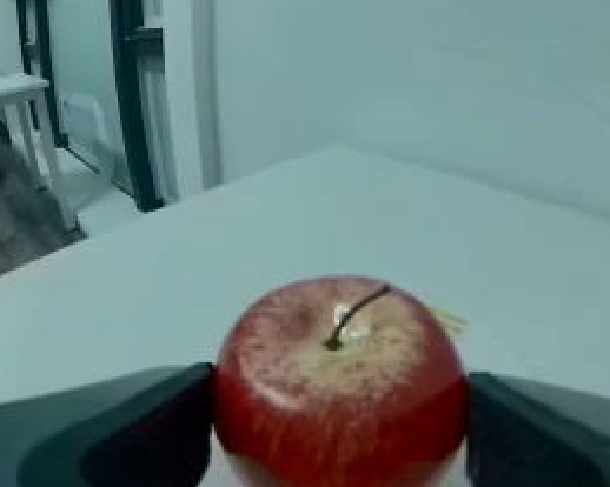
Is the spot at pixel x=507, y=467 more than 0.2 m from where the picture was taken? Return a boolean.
False
